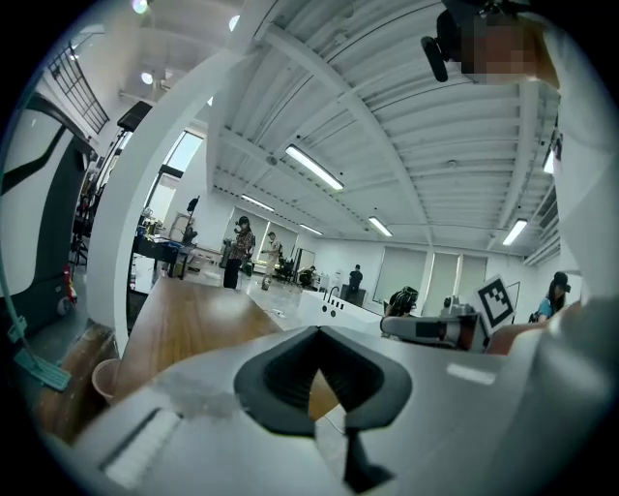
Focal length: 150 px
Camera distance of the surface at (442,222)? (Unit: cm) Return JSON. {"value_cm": 283.2}
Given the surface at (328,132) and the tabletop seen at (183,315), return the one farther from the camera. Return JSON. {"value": "surface at (328,132)"}
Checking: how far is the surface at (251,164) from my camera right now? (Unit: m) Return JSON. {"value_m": 2.986}
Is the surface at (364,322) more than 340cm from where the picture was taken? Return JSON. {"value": false}
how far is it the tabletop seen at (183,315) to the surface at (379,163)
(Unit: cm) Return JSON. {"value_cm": 279.8}
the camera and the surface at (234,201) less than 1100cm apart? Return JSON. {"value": true}
